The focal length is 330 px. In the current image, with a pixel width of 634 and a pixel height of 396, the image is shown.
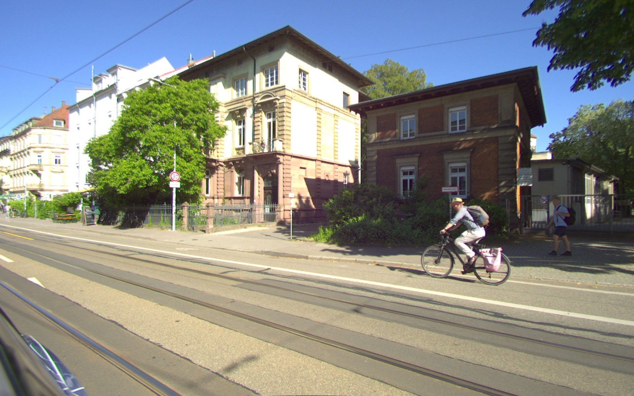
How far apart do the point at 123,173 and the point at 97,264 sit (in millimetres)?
11657

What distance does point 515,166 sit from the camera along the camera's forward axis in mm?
15123

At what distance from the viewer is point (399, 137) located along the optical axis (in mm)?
18594

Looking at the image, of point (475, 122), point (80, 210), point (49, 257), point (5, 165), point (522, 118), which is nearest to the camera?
point (49, 257)

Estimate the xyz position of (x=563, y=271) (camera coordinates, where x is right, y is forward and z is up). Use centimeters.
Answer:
(635, 831, -183)

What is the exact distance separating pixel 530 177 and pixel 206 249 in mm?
14709

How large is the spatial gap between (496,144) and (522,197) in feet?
8.69

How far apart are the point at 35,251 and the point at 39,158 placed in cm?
6498

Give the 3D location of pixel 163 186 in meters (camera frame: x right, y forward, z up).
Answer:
(-9.83, 21.88, 0.65)

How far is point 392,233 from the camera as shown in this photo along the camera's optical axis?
40.1 ft

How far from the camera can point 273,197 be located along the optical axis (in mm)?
23610

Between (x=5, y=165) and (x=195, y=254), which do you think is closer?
(x=195, y=254)

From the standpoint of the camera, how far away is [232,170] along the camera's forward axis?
26.2 meters

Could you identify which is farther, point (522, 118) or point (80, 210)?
point (80, 210)

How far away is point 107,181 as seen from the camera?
21.9 m

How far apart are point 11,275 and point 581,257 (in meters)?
15.3

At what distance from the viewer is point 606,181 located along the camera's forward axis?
3848cm

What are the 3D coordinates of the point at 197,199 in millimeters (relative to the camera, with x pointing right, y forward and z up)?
(-8132, 23467, -207)

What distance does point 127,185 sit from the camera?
63.9 ft

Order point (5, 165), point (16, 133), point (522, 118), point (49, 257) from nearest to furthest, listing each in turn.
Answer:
point (49, 257), point (522, 118), point (16, 133), point (5, 165)

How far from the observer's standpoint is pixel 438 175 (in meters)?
17.2

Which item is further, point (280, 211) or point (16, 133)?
point (16, 133)

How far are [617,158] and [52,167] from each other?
3827 inches
